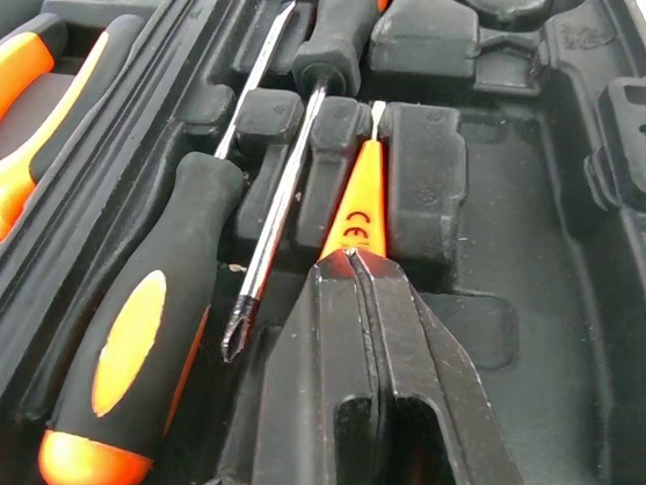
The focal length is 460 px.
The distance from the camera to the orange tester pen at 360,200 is 114 mm.
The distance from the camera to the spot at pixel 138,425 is 85 mm.
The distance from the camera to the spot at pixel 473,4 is 169 mm.
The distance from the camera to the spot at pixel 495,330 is 110 mm.
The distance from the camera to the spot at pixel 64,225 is 106 mm.
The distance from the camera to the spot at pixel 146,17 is 165 mm.
